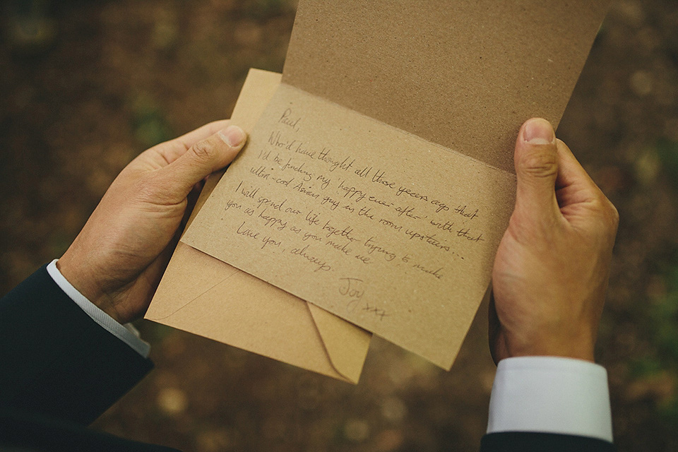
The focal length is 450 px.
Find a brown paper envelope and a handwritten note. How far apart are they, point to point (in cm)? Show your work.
Brown paper envelope: at (253, 298), depth ≈ 26.2 cm
Handwritten note: at (360, 222), depth ≈ 26.0 cm
Gap in the image plane ≈ 7.6 cm
Depth gap = 26.2 − 26.0 = 0.2 cm
Distance = √(gap in the image plane² + depth gap²) = √(7.6² + 0.2²) = 7.6 cm
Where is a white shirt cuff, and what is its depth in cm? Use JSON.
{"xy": [551, 397], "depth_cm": 22.9}
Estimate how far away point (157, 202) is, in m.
0.282
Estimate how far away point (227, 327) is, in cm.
25.9
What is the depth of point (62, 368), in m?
0.270
